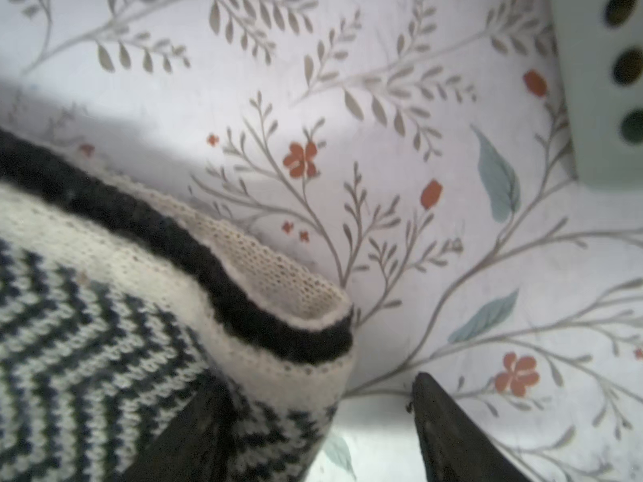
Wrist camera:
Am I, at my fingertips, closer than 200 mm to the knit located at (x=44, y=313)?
yep
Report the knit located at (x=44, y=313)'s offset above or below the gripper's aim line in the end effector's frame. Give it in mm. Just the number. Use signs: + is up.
24
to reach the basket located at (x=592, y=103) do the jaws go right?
yep
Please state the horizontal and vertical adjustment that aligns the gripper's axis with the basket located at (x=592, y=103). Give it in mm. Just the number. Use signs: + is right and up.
[81, 85]
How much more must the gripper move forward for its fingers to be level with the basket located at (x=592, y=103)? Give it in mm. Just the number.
28
